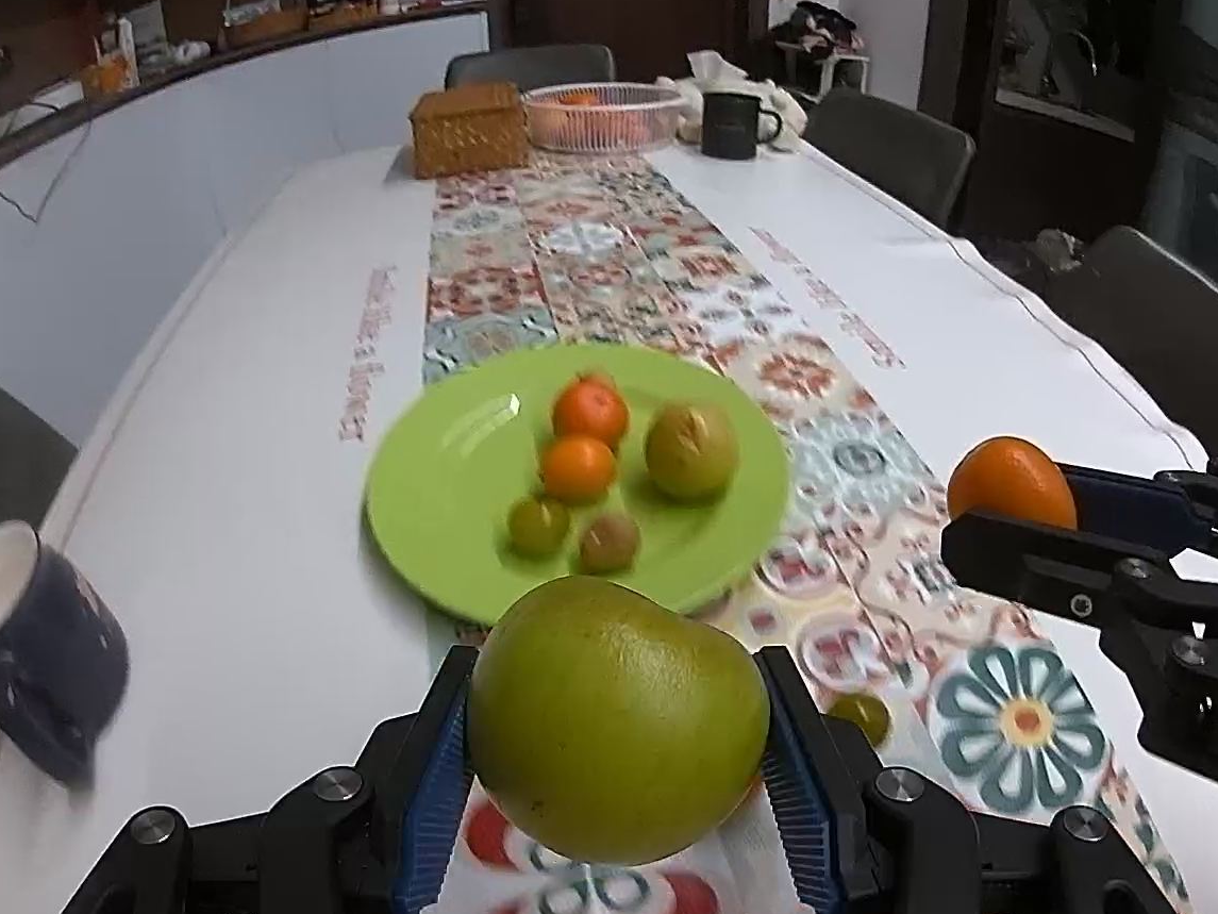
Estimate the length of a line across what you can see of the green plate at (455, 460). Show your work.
Real size ≈ 21.5 cm
Edges: (366, 495), (787, 467)
Apparent size = √((787 − 366)² + (495 − 467)²) = 422 px
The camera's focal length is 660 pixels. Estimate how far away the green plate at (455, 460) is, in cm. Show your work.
Distance from the camera = focal length × real size ÷ apparent size = 660 × 21.5 ÷ 422 = 33.6 cm
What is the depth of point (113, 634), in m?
0.245
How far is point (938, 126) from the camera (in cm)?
69.9
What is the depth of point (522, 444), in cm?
36.7
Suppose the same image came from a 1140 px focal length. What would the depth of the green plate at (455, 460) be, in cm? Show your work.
Distance from the camera = focal length × real size ÷ apparent size = 1140 × 21.5 ÷ 422 = 58.1 cm
